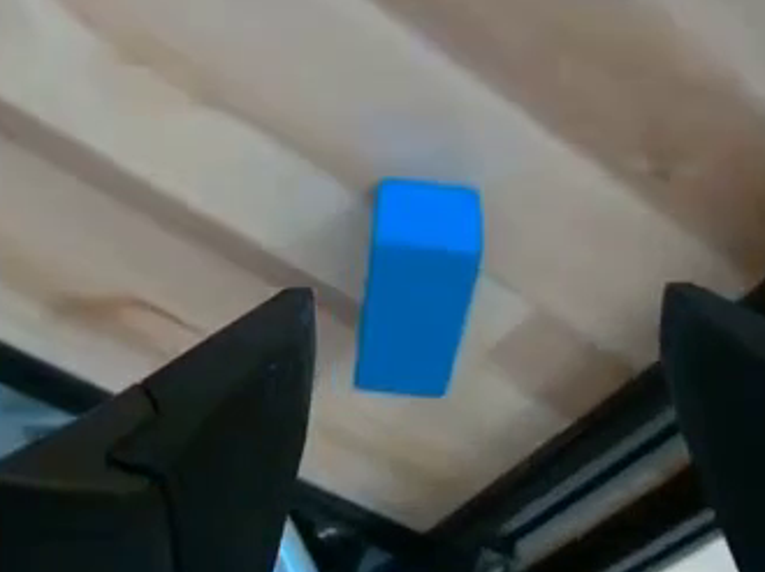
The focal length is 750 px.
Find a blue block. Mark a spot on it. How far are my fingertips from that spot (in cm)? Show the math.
Where the fingertips would meet: at (497, 317), depth ~ 10.9 cm
Blue block: at (427, 211), depth ~ 21.6 cm
Forward = object depth - fingertip depth = 21.6 - 10.9 = 10.7 cm
Right of the fingertips ~ -1.0 cm
Down from the fingertips ~ -1.2 cm
Straight-line distance = sqrt(forward**2 + right**2 + down**2) = sqrt(10.7**2 + (-1.0)**2 + (-1.2)**2) = 10.8 cm
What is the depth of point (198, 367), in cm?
7.9
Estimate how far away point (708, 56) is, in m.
0.20
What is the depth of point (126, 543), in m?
0.05
